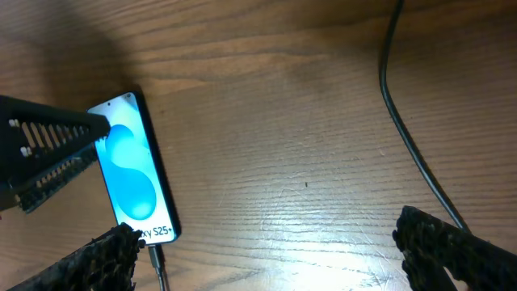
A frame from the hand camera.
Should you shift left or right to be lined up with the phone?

left

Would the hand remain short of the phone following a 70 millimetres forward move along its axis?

yes

